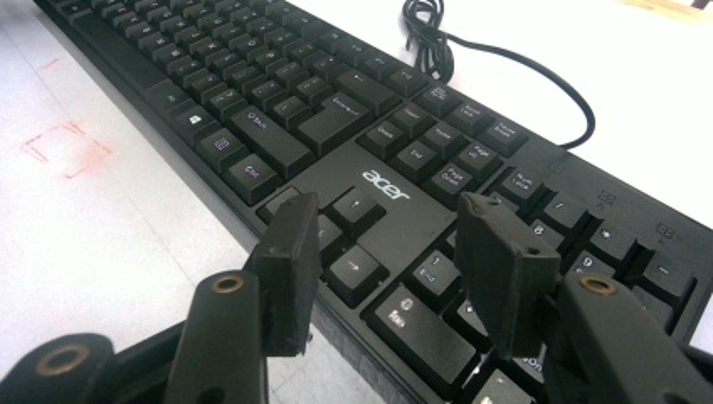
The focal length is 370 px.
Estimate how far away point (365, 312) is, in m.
0.125
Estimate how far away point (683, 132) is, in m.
0.208
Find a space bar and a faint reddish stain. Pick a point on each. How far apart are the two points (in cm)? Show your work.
Space bar: pixel (132, 66), depth ≈ 20.8 cm
Faint reddish stain: pixel (63, 147), depth ≈ 19.2 cm
Difference in the image plane ≈ 5.5 cm
Depth difference = 20.8 - 19.2 = 1.6 cm
Total distance = sqrt(difference in the image plane^2 + depth difference^2) = sqrt(5.5^2 + 1.6^2) = 5.7 cm
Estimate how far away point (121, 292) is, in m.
0.143
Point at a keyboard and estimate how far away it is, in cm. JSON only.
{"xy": [288, 110], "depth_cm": 17.9}
